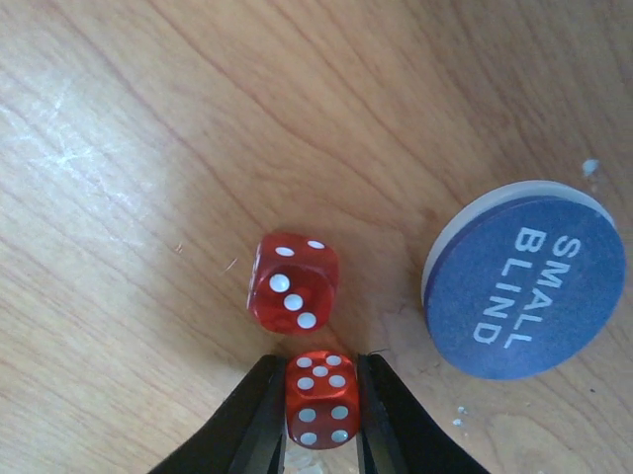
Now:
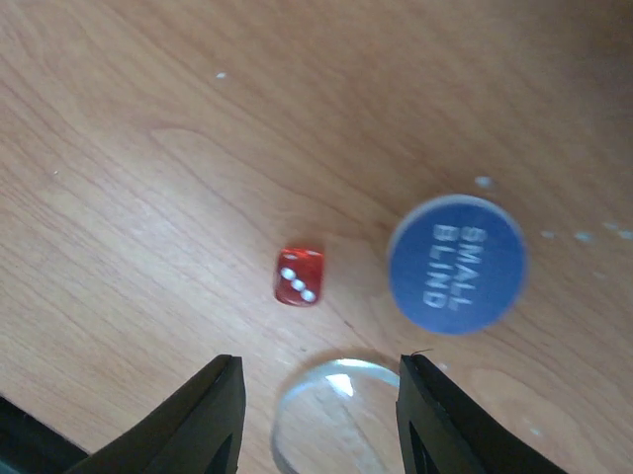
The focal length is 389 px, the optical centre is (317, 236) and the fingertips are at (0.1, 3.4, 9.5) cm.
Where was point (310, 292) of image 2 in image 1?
[311, 314]
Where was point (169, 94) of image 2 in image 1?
out of view
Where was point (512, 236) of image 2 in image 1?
[618, 256]
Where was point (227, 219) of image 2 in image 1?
[176, 168]
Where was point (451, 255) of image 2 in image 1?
[526, 273]
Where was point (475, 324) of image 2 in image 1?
[527, 369]
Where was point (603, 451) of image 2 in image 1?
out of view
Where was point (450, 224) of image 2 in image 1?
[539, 229]
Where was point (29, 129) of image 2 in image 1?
out of view
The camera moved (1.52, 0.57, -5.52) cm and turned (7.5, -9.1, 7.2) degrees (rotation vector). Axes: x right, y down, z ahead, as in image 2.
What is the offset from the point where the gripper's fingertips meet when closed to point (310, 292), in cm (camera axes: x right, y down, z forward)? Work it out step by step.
Same point in image 1: (311, 314)
Lens distortion: small
With the camera's turn undone = (311, 314) rotated by (-7.5, 9.1, -7.2) degrees = (388, 366)
Disparity in x = 388 - 310 = 78 px
Pixels from centre = 388 - 317 = 71 px
Depth = (focal length * move right - pixels from centre * move ahead) / disparity = (389 * 1.52 - 71 * (-5.52)) / 78 = (591.28 - (-391.92)) / 78 = 983.2 / 78 = 12.6 cm
Right of the camera = (x - centre x) * depth / focal length = (310 - 317) * 12.6 / 389 = -0.2 cm
Down from the camera = (y - centre y) * depth / focal length = (292 - 236) * 12.6 / 389 = 1.8 cm
Offset = (right, down, depth) - fingertips = (-0.2, 1.8, 12.6) - (0.1, 3.4, 9.5) = (-0.3, -1.6, 3.1) cm
Would closing now pinch that exact spot? no
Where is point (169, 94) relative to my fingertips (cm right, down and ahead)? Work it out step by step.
Same point in image 1: out of view, so can't triangulate
Estimated depth ≈ 12.6 cm
Right of the camera = (x - centre x) * depth / focal length = (169 - 317) * 12.6 / 389 = -4.8 cm
Down from the camera = (y - centre y) * depth / focal length = (94 - 236) * 12.6 / 389 = -4.6 cm
Offset = (right, down, depth) - fingertips = (-4.8, -4.6, 12.6) - (0.1, 3.4, 9.5) = (-4.9, -8.0, 3.1) cm
Would closing now pinch that exact spot? no
